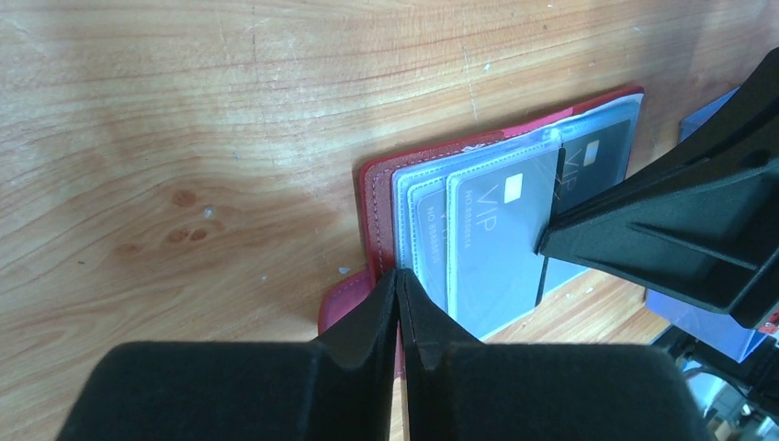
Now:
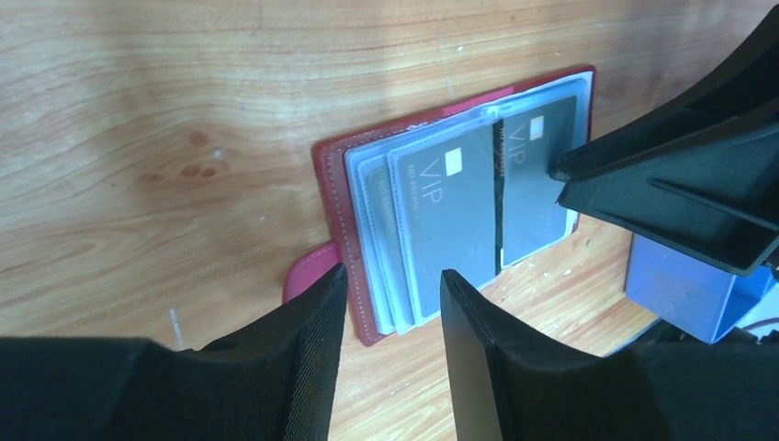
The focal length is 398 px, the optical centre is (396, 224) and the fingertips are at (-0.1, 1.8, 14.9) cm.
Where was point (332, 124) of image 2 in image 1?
[342, 166]
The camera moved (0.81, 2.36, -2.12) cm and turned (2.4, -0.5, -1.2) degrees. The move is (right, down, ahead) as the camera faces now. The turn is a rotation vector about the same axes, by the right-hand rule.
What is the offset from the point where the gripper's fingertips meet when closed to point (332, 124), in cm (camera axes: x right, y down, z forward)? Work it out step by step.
In image 1: (342, 166)
Lens distortion: small
Without the rotation = (342, 166) rotated by (-2.4, 0.5, 1.2) degrees = (347, 182)
Parallax in y = 182 − 124 = 58 px
Pixels from centre = 182 − 224 = -42 px
Depth = (focal length × move down − pixels from centre × move ahead) ÷ parallax = (398 × 2.36 − (-42) × (-2.12)) ÷ 58 = (939.28 − 89.04) ÷ 58 = 850.24 ÷ 58 = 14.7 cm
Right of the camera = (x − centre x) × depth ÷ focal length = (332 − 396) × 14.7 ÷ 398 = -2.4 cm
Down from the camera = (y − centre y) × depth ÷ focal length = (124 − 224) × 14.7 ÷ 398 = -3.7 cm
From the fingertips = (right, down, depth) − fingertips = (-2.4, -3.7, 14.7) − (-0.1, 1.8, 14.9) = (-2.3, -5.5, -0.2) cm
Between the fingers? no
